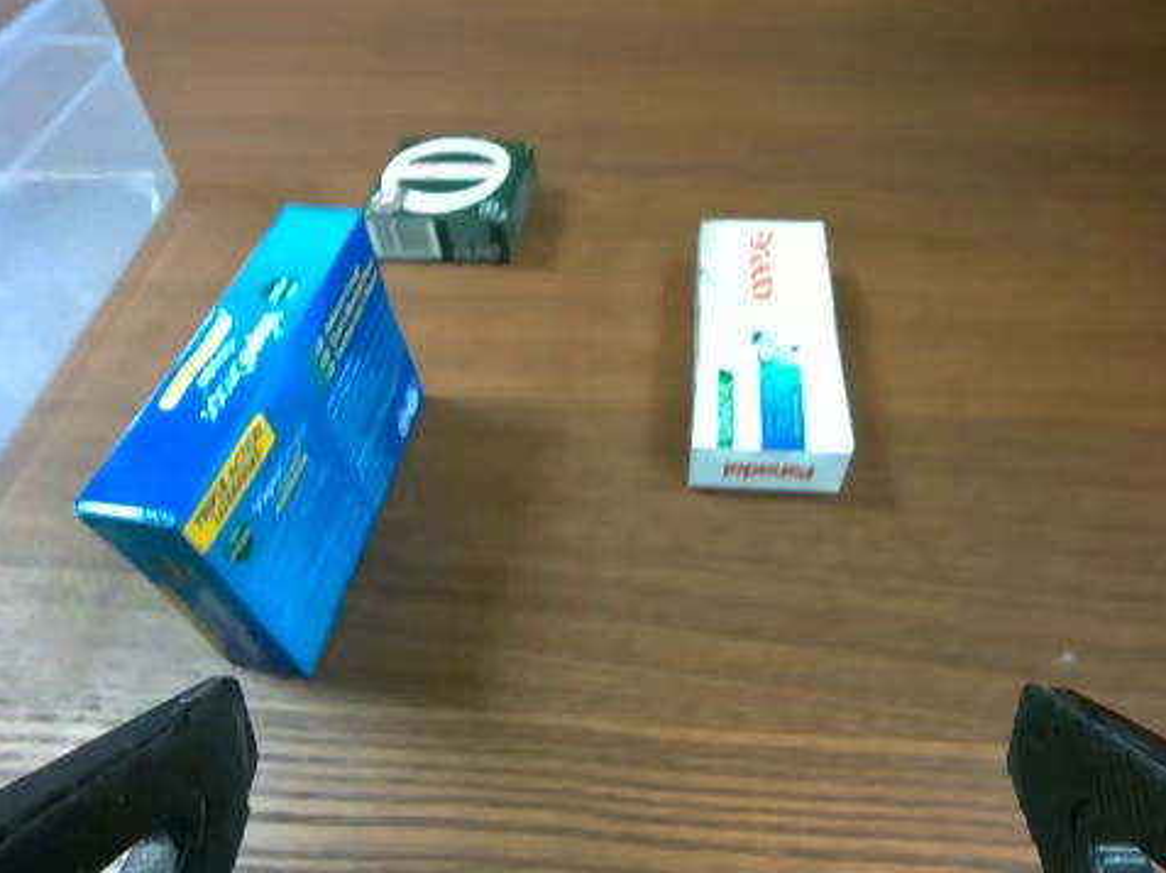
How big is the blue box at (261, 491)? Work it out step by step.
Physical span ≈ 10.7 cm
Edges: (180, 608), (390, 310)
Apparent span = √((390 - 180)² + (608 - 310)²) = 365 px
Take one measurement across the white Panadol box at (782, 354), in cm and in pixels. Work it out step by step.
Physical span ≈ 4.8 cm
Edges: (697, 351), (839, 357)
Apparent span = √((839 - 697)² + (357 - 351)²) = 142 px
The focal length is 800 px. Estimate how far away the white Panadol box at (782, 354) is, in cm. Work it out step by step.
Distance = focal length × physical span / apparent span = 800 × 4.8 / 142 = 27.0 cm
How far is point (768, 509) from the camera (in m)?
0.263
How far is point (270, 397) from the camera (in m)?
0.193
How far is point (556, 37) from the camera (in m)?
0.486
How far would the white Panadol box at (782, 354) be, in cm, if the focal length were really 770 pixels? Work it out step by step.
Distance = focal length × physical span / apparent span = 770 × 4.8 / 142 = 26.0 cm
